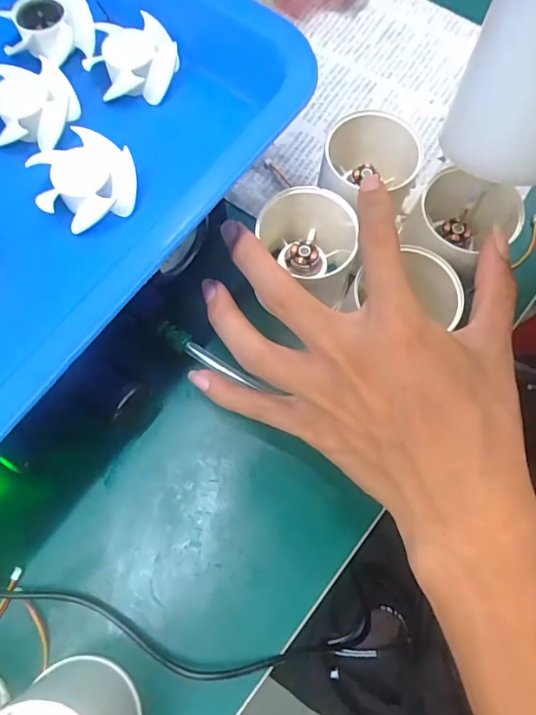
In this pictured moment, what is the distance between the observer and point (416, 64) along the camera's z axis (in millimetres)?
328

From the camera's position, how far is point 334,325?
0.685 feet

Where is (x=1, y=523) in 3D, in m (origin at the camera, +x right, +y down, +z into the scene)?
(-0.133, 0.083, 0.240)

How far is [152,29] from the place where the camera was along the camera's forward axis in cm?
23.4

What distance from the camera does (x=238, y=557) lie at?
0.238 meters

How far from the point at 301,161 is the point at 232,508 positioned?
0.696 ft

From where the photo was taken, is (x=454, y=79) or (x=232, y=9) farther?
(x=454, y=79)

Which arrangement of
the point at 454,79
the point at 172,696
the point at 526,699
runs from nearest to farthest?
the point at 526,699 → the point at 172,696 → the point at 454,79

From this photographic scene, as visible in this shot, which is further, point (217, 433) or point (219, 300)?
point (217, 433)

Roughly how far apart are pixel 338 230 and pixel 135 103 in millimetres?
125

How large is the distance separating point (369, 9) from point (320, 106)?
0.302ft

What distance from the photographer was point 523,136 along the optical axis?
0.196 metres

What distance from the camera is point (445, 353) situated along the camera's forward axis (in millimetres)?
198

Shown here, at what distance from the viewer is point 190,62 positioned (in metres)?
0.242

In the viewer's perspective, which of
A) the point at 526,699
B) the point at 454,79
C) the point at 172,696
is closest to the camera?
the point at 526,699

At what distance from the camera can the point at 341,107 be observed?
0.316 m

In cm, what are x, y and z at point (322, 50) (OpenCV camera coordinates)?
(3.7, -21.2, 33.4)

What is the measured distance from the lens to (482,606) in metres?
0.184

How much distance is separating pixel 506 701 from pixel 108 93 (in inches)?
12.14

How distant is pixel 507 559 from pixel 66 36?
300 millimetres

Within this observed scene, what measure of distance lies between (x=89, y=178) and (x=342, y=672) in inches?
15.13

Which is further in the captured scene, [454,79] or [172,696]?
[454,79]

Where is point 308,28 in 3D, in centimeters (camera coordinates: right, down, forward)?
(2.8, -23.0, 33.8)
